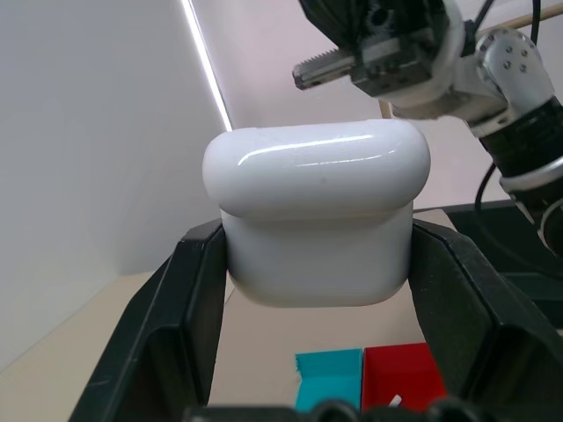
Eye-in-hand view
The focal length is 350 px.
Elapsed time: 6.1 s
### Along the optical axis, what's the offset from point (354,202) to point (499,66)? Round it.
15 centimetres

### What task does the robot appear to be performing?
The robot appears to be holding up a small, glossy white case with its gripper in order to handle it.

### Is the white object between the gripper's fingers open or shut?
It appears open.

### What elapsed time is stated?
The stated elapsed time is 6.1 seconds.

### How far away from the viewer does point (294,129) sit? Round it.
8 centimetres

### Estimate the camera's range to the white case at (317,211). Round it.
8 centimetres

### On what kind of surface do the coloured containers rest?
They rest on a plain, light beige tabletop.

